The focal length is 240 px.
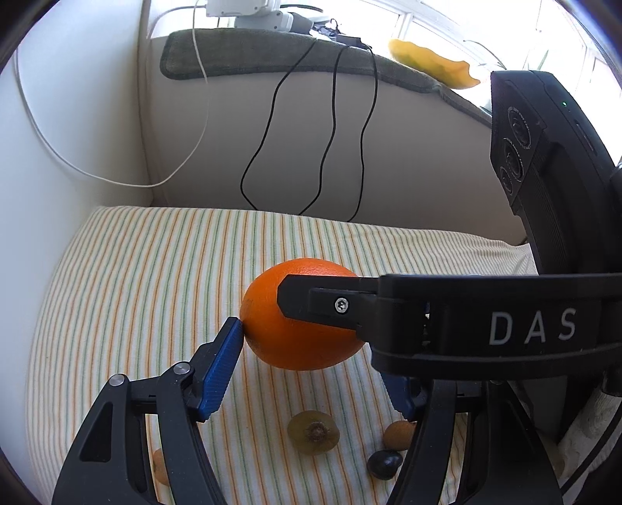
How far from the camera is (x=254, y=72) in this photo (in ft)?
0.817

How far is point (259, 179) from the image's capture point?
378 millimetres

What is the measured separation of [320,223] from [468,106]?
14.77 inches

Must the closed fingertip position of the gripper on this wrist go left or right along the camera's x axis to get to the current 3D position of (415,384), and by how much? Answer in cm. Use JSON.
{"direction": "right", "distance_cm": 3.7}

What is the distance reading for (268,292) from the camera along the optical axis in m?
0.113

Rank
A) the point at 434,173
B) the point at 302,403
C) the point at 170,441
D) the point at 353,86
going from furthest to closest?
1. the point at 434,173
2. the point at 353,86
3. the point at 302,403
4. the point at 170,441

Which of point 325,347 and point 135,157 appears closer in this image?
point 325,347

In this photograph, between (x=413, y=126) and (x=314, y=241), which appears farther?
(x=413, y=126)

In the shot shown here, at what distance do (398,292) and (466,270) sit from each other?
0.975 ft

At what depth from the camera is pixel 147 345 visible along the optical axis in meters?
0.141

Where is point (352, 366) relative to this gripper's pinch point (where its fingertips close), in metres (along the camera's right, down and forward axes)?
(0.035, 0.048, 0.038)

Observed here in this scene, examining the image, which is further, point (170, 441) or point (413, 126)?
point (413, 126)

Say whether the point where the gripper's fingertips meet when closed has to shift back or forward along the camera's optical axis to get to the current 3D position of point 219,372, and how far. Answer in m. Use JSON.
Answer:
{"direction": "back", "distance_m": 0.049}

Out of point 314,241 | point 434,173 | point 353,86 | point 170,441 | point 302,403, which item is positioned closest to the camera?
point 170,441

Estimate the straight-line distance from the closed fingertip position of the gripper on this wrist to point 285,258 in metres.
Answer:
0.096

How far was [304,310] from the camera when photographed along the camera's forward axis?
89mm

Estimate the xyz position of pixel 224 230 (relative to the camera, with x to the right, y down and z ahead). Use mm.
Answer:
(-81, -28, 225)

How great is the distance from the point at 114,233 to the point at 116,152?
0.151 metres

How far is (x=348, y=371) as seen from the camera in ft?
0.545

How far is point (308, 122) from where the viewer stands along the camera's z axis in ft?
1.021

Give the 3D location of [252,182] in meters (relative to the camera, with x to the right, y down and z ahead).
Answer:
(-0.091, -0.128, 0.381)

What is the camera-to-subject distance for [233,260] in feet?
0.674

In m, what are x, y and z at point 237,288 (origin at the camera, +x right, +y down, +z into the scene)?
(-0.057, 0.025, 0.190)

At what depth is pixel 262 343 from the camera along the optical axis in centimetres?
11.0

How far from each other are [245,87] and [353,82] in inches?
6.03

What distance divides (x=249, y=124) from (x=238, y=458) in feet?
1.253

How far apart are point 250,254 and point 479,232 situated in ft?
2.227
